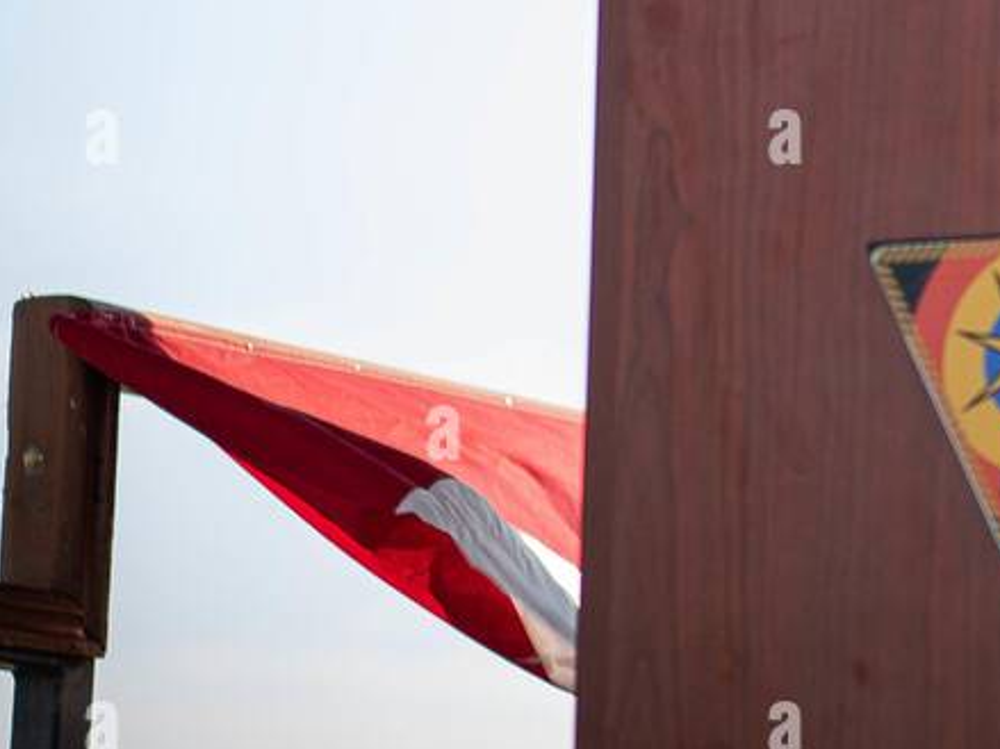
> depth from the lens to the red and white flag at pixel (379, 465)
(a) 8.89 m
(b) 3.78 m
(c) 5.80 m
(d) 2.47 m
(b)
